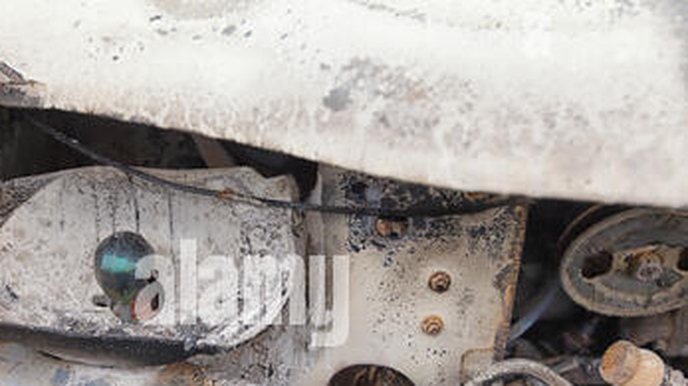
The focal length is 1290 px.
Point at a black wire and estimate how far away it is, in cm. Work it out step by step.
Location: (258, 200)
Endpoints: (28, 117), (512, 200)
Span in the image = sqrt((512 - 28)^2 + (200 - 117)^2) = 491 px
Actual span: about 41.4 cm
Distance = focal length * actual span / span in the image = 1290 * 41.4 / 491 = 108.8 cm
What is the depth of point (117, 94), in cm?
97.7
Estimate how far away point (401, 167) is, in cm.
92.4
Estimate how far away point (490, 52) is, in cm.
92.2
